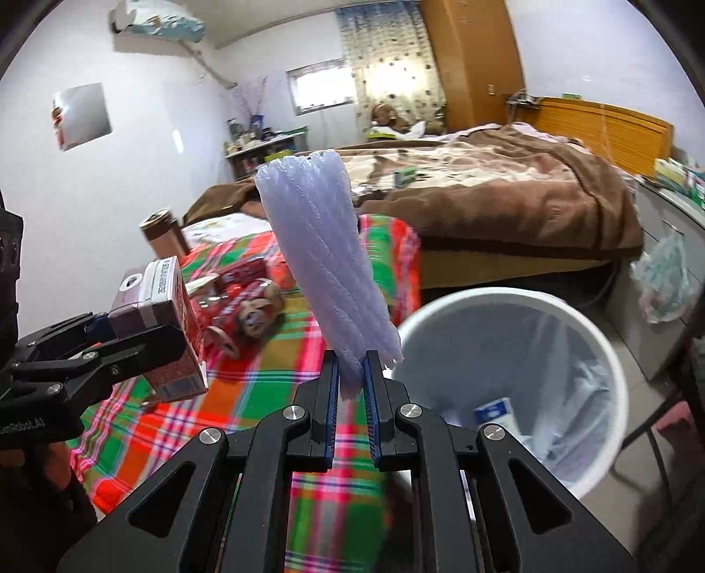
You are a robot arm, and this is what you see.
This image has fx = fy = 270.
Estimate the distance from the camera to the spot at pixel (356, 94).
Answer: 208.9 cm
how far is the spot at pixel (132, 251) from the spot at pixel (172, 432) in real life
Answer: 149.1 cm
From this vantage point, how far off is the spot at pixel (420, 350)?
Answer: 26.1 cm
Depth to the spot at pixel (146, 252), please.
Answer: 129.9 cm
